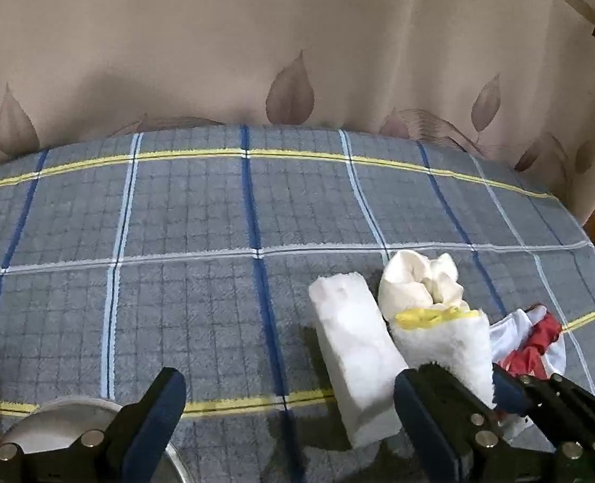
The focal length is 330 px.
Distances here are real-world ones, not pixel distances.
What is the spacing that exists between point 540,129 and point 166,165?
0.53m

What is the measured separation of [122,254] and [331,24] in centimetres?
26.1

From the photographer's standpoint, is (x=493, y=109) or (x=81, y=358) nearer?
(x=81, y=358)

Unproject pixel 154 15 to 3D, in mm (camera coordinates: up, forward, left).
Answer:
(195, 207, 115)

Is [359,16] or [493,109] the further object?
[493,109]

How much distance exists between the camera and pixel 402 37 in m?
0.27

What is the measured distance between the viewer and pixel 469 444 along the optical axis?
0.06 meters

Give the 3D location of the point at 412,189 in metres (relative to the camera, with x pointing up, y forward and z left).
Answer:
(0.056, 0.325, -0.120)

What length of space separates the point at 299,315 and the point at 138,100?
0.795 feet

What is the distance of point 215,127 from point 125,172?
98 millimetres

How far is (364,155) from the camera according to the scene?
13.00 inches

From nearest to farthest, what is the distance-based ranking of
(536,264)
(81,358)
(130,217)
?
(81,358) < (130,217) < (536,264)

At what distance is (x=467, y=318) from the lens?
14.0 cm

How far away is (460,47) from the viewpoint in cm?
28.8

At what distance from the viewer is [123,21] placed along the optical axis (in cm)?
20.0

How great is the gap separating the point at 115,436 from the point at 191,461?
0.315 ft

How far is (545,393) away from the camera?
0.405 ft

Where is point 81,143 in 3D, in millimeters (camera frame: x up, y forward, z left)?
(105, 265, 213)

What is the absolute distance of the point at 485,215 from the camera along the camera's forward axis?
334mm

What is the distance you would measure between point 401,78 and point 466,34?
0.10 m

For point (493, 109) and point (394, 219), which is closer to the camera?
point (394, 219)

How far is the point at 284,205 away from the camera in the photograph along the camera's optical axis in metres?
0.27

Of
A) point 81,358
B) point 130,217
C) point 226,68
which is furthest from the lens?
point 226,68
